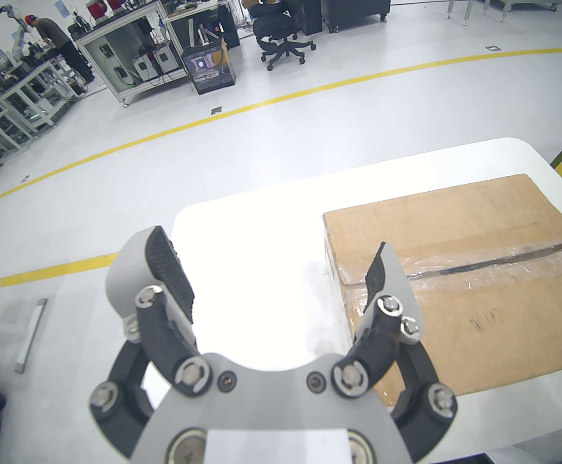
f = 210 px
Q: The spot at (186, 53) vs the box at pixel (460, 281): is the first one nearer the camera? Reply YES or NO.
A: NO.
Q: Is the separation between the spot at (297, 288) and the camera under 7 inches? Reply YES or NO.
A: NO.
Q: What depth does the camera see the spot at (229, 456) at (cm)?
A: 4.4 centimetres.
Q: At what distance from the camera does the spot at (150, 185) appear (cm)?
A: 175.5 centimetres.
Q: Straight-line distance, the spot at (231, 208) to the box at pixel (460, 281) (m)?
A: 0.508 metres.
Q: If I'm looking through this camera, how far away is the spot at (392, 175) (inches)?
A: 20.7 inches.
